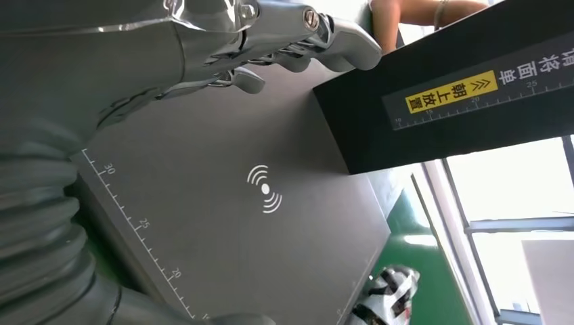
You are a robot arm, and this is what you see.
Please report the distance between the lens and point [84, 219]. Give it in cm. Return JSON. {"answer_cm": 21.4}
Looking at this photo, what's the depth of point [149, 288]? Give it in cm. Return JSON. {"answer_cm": 22.8}
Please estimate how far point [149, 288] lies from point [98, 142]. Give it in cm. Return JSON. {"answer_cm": 11.9}
